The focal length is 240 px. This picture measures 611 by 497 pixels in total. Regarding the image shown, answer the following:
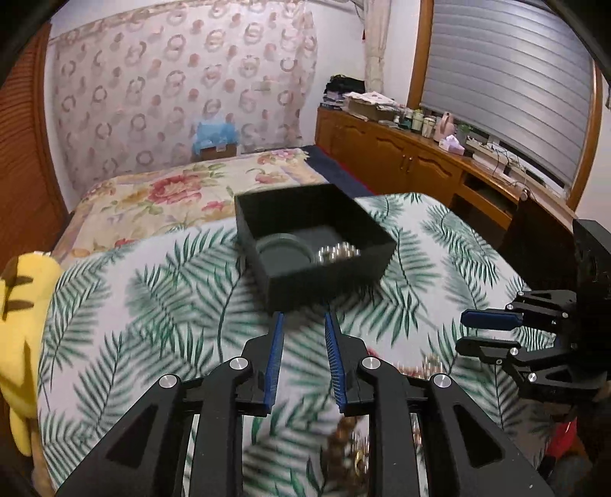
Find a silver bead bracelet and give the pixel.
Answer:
[338,253]

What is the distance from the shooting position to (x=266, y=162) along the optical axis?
3.967 ft

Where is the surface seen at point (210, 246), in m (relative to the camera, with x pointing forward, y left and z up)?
(0.260, 0.111, 0.016)

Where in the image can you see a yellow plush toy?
[23,329]

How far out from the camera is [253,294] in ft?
0.720

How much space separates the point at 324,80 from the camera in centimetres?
173.9

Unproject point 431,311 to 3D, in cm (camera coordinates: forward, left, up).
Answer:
(22.3, -13.6, -5.5)

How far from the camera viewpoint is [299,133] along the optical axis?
200.9cm

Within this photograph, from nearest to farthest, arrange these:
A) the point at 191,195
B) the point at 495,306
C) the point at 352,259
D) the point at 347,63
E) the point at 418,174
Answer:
the point at 352,259 < the point at 495,306 < the point at 191,195 < the point at 418,174 < the point at 347,63

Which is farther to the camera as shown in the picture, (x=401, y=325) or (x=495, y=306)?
(x=495, y=306)

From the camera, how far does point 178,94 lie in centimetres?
129.9

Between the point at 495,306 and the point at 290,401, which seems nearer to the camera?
the point at 290,401

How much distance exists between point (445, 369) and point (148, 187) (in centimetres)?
126.8

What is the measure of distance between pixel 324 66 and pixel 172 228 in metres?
2.024

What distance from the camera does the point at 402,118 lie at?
148.4 cm

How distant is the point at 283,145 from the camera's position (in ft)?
6.553

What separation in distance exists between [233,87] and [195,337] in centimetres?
203.8

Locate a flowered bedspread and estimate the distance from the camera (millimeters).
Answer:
(183,191), 925 millimeters

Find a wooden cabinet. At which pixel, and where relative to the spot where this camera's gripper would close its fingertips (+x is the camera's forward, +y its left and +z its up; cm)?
(409, 153), offset (115.8, -66.6, 71.7)

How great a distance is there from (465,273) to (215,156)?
1.780 m

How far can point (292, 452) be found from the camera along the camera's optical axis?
0.400 feet
